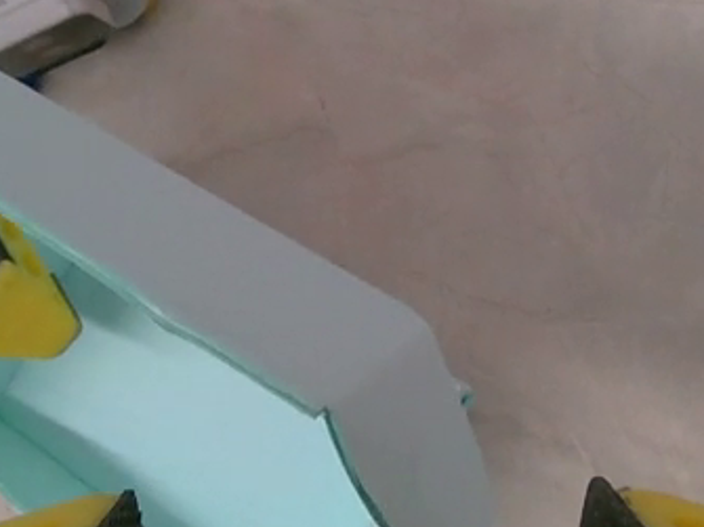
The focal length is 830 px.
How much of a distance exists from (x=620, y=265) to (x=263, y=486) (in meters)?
0.143

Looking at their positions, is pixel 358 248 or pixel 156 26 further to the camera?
pixel 156 26

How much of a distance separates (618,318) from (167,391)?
156 mm

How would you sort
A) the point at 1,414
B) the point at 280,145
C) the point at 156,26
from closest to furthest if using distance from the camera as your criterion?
the point at 1,414 → the point at 280,145 → the point at 156,26

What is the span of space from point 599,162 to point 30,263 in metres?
0.203

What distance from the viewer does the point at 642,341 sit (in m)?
0.273

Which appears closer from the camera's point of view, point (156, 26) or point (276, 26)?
point (276, 26)

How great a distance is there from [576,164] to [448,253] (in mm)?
59

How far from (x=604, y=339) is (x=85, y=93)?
32.0 centimetres

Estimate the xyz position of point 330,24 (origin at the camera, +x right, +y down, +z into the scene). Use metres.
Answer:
(-0.010, -0.118, 0.403)

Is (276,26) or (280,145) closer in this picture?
(280,145)

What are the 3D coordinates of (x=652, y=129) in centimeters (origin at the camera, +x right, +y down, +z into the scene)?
(11.2, -5.0, 30.6)

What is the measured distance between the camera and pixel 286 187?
1.204 ft

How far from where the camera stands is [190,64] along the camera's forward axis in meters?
0.434

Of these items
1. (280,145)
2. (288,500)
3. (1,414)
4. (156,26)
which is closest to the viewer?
(288,500)

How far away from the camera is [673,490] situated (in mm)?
249

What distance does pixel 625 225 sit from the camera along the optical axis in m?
0.293

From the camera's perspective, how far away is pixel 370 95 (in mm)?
371

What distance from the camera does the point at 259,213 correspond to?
36.7cm

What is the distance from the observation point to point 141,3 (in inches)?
17.92

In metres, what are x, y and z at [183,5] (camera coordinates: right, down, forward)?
(-0.095, -0.146, 0.460)

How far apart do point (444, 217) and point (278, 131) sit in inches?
4.01

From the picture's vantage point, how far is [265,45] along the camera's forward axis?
1.367 ft
